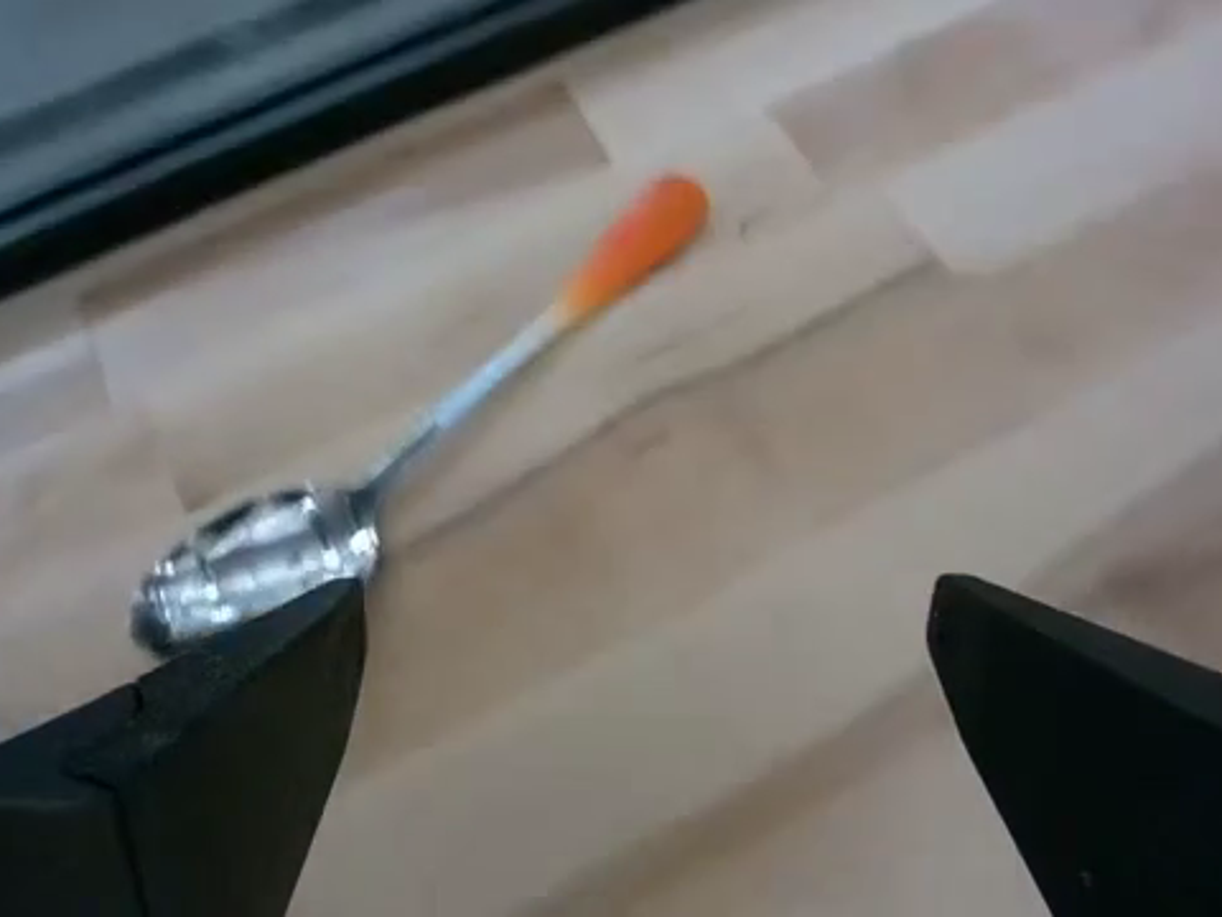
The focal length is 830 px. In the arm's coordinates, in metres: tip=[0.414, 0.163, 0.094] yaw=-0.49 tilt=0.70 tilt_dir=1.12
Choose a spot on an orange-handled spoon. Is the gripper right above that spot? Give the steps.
Orange-handled spoon: at (441, 419)
Where the gripper would land: (629, 687)
Error right in the image: about -0.051 m
Error up in the image: about 0.072 m
Image right, in the arm's axes = (cos(yaw), sin(yaw)) = (cos(-0.49), sin(-0.49)) = (0.882, -0.471)
Image up, in the arm's axes = (-sin(yaw), cos(yaw)) = (0.471, 0.882)
Move = error right * image right + error up * image up = -0.051 * (0.882, -0.471) + 0.072 * (0.471, 0.882) = (-0.011, 0.088) m
Target = tip + move = (0.414, 0.163) + (-0.011, 0.088) = (0.403, 0.251) m
Distance to move = sqrt((-0.011)^2 + 0.088^2) = 0.089 m
Lined up (within 0.02 m)? 0.089 >= 0.02, so no
